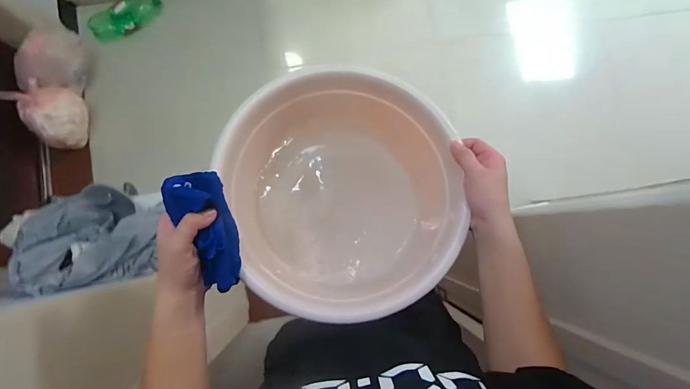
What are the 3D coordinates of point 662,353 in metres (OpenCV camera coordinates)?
(0.387, 0.194, 0.443)

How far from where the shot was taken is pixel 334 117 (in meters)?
0.615

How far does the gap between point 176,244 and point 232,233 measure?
0.062m

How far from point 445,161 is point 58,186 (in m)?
1.724

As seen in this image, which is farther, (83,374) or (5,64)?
(5,64)

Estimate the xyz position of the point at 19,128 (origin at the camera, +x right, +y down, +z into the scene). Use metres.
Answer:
(-1.283, -0.260, 1.431)

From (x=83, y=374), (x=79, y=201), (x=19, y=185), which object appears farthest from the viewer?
(x=19, y=185)

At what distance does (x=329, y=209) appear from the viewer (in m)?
0.620

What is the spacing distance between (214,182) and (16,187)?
1577 mm

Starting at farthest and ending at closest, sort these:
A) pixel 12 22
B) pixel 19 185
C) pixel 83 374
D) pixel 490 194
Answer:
pixel 19 185
pixel 12 22
pixel 83 374
pixel 490 194

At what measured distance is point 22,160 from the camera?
146.5 cm

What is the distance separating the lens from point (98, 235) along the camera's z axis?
3.289 feet

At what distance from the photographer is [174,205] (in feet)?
1.342

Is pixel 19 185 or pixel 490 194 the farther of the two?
pixel 19 185

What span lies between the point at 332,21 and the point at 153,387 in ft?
8.608

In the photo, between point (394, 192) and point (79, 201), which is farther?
point (79, 201)

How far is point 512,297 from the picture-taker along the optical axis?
1.510 ft

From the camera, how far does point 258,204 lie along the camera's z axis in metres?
0.582

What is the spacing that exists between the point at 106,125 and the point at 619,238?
5.586 ft

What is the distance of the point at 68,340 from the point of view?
0.528m

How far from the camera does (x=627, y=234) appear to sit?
1.594 feet

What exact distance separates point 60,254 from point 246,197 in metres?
0.728

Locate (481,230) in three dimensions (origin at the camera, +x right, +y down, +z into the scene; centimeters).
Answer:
(18.1, 4.8, 48.3)
